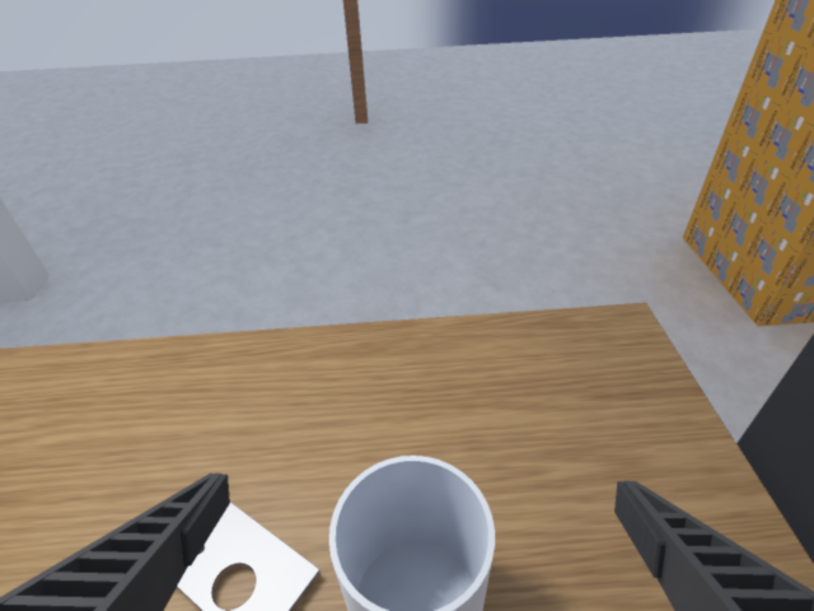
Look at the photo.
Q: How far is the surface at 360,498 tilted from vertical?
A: 0°.
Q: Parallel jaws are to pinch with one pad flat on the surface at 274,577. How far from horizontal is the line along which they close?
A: 90°.
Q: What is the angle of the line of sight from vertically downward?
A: 48°.
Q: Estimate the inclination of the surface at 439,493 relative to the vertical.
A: 0°.
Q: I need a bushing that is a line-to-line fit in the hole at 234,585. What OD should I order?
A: 3.0 cm.
